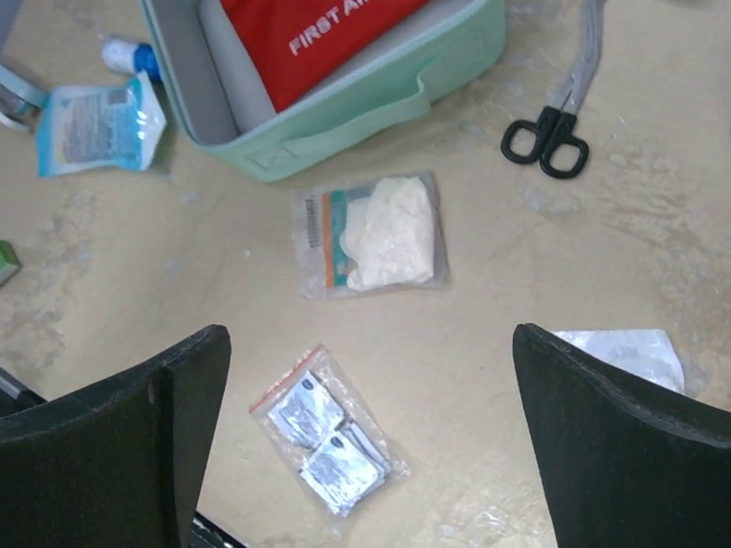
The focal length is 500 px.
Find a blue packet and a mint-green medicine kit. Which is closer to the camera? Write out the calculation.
Blue packet: pixel (102, 125), depth ≈ 48.3 cm
Mint-green medicine kit: pixel (442, 46), depth ≈ 32.9 cm
Depths: 32.9 < 48.3
Answer: mint-green medicine kit
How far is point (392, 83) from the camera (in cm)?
34.5
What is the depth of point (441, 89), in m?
0.374
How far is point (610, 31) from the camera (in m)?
0.363
